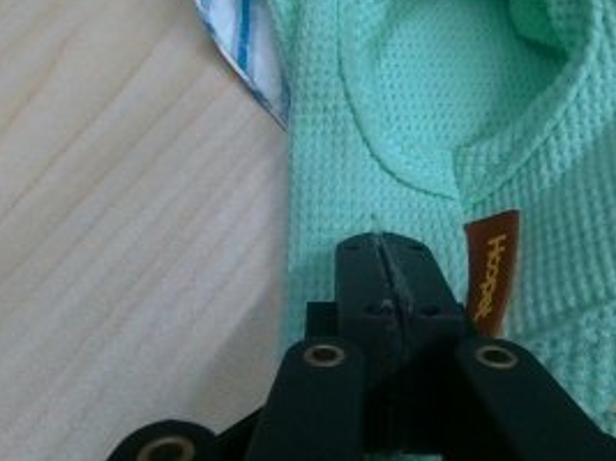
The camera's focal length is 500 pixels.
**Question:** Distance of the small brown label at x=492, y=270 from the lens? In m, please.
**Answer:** Looks like 0.102 metres.

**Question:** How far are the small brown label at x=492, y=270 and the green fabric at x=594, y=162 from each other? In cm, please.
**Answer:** approx 3.4 centimetres

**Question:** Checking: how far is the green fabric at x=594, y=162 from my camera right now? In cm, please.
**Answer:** It's 10.6 centimetres away.

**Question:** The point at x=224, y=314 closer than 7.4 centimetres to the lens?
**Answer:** No.

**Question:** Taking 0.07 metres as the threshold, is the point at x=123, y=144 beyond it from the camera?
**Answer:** Yes.

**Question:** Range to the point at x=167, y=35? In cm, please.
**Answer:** Somewhere near 14.3 centimetres.

